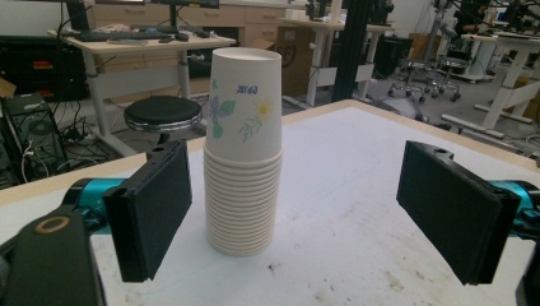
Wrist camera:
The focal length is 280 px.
Before I do anything, I need to know how wide the top cup is. -> 0.056m.
How much does the top cup measure along its longest side? -> 0.092m.
